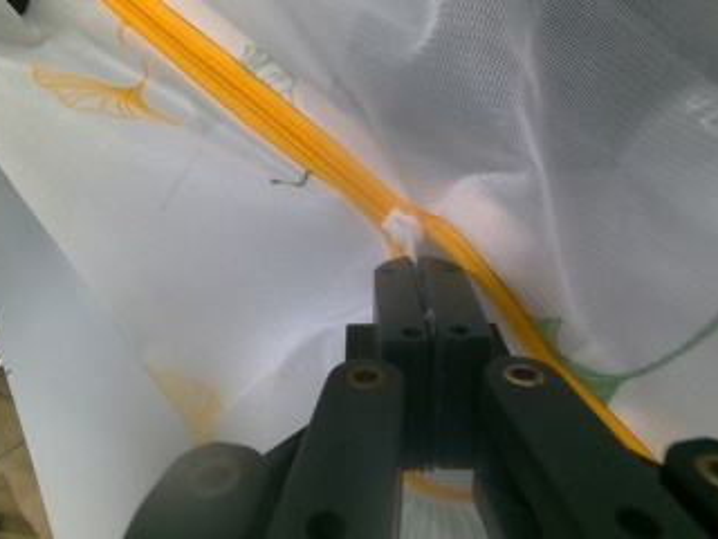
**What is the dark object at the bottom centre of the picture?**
A robot gripper

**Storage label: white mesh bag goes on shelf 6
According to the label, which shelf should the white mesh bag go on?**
The white mesh bag should go on shelf 6.

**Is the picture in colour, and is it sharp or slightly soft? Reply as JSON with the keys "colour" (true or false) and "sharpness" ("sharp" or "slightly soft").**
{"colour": true, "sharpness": "slightly soft"}

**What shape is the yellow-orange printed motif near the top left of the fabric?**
It is fan-shaped, with a thin curved stem.

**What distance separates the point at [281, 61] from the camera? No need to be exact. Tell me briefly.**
In this image, the depth of the point at [281, 61] is roughly 7in.

